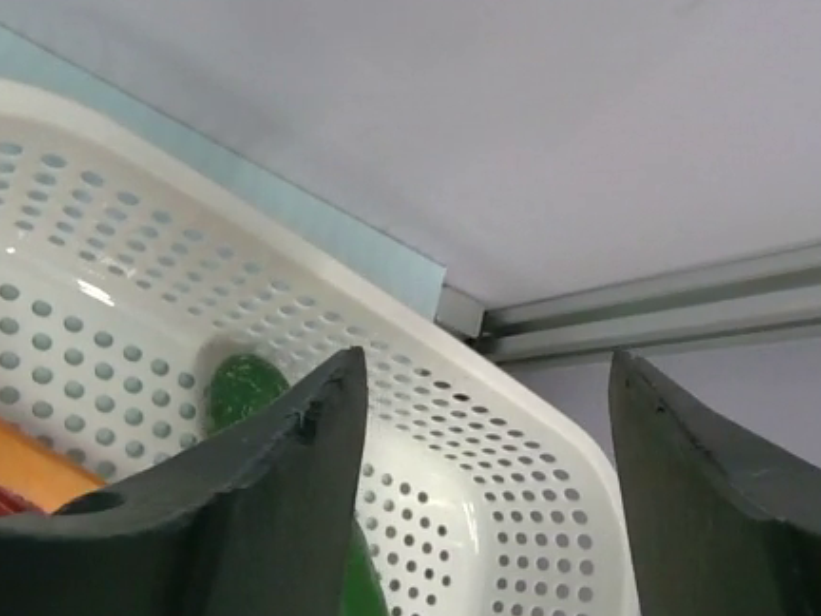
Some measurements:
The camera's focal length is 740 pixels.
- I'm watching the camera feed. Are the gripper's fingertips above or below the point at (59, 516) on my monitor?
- Above.
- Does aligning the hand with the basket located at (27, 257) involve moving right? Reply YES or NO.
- NO.
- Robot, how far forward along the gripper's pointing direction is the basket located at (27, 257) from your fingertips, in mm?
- Approximately 94 millimetres.
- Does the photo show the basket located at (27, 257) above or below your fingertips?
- Above.
